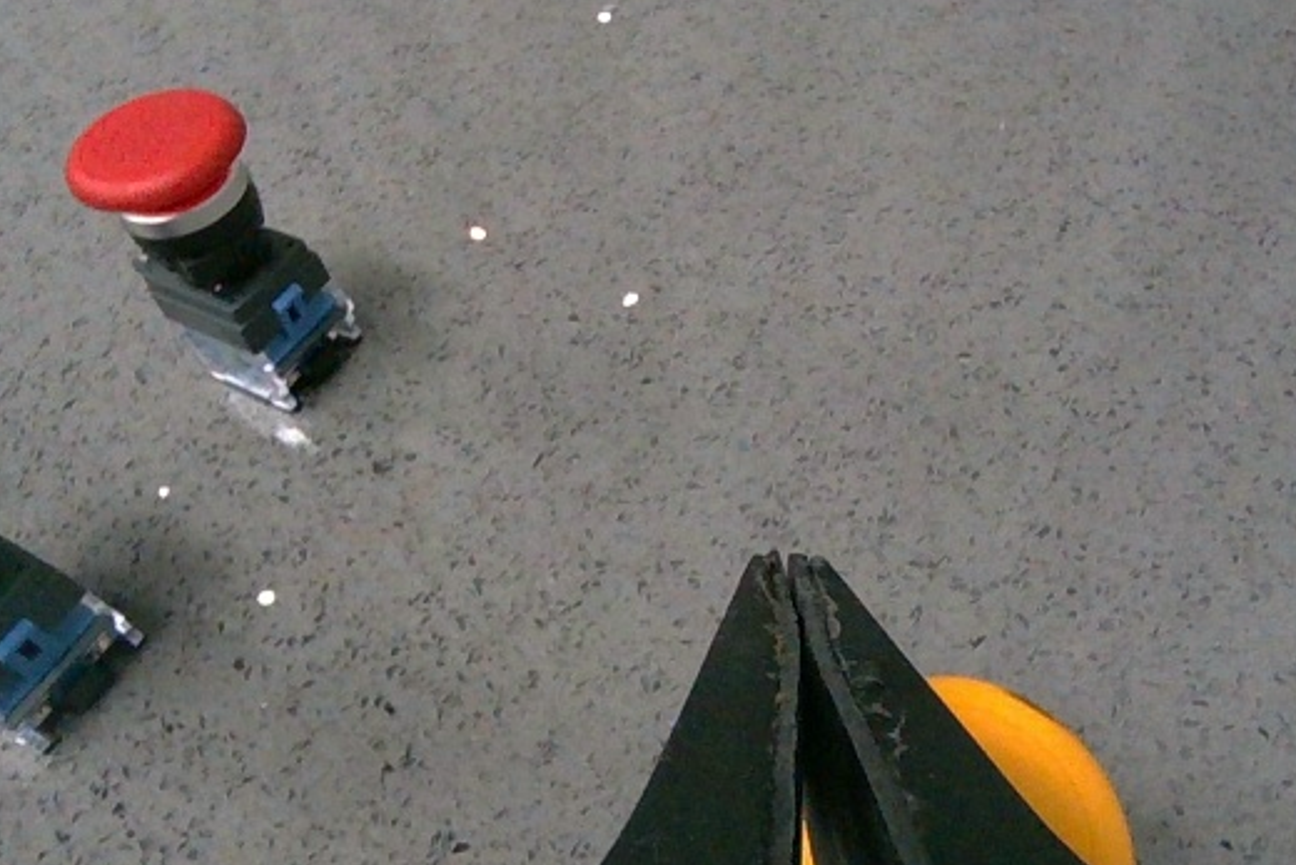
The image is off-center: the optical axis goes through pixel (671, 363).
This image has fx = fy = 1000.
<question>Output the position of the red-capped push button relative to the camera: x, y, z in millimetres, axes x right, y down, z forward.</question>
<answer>-114, -47, 220</answer>
